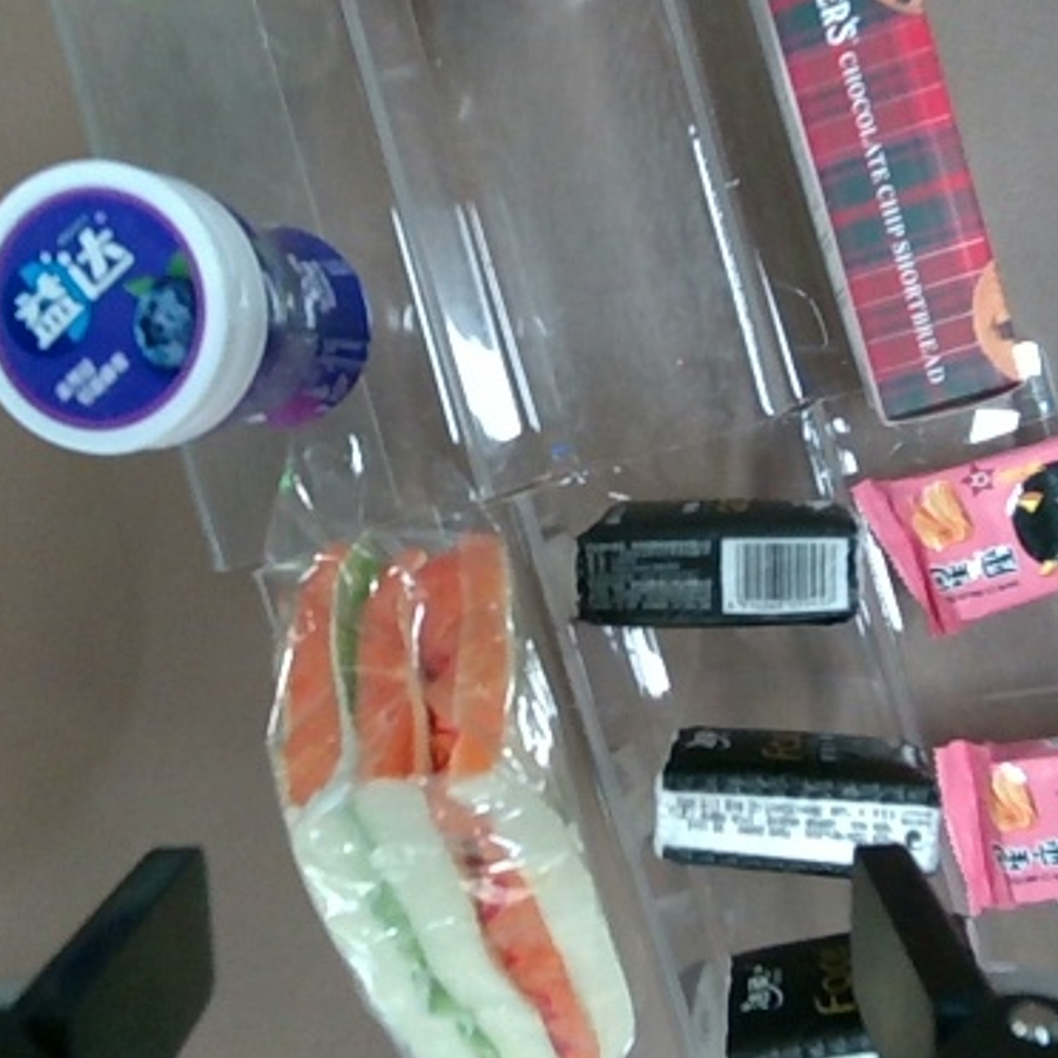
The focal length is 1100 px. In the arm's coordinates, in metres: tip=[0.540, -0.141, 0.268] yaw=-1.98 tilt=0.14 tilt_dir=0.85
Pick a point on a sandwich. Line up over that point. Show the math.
Sandwich: at (433, 823)
Going straight down, the gripper lands at: (685, 556)
Offset right in the picture ≈ -0.026 m
Offset up in the picture ≈ -0.009 m
Picture right, in the arm's axes = (cos(yaw), sin(yaw)) = (cos(-1.98), sin(-1.98)) = (-0.398, -0.917)
Picture up, in the arm's axes = (-sin(yaw), cos(yaw)) = (0.917, -0.398)
Move = offset right × picture right + offset up × picture up = -0.026 × (-0.398, -0.917) + (-0.009) × (0.917, -0.398) = (0.002, 0.027) m
Target = tip + move = (0.540, -0.141) + (0.002, 0.027) = (0.542, -0.114) m
Length of the move = √(0.002² + 0.027²) = 0.027 m
Lined up before the move (within 0.02 m)? 0.027 ≥ 0.02, so no
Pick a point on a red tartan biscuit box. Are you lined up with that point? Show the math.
Red tartan biscuit box: at (868, 109)
Going straight down, the gripper lands at: (685, 556)
Offset right in the picture ≈ 0.060 m
Offset up in the picture ≈ 0.140 m
Picture right, in the arm's axes = (cos(yaw), sin(yaw)) = (cos(-1.98), sin(-1.98)) = (-0.398, -0.917)
Picture up, in the arm's axes = (-sin(yaw), cos(yaw)) = (0.917, -0.398)
Move = offset right × picture right + offset up × picture up = 0.060 × (-0.398, -0.917) + 0.140 × (0.917, -0.398) = (0.105, -0.111) m
Target = tip + move = (0.540, -0.141) + (0.105, -0.111) = (0.645, -0.252) m
Length of the move = √(0.105² + (-0.111)²) = 0.153 m
Lined up (within 0.02 m)? 0.153 ≥ 0.02, so no
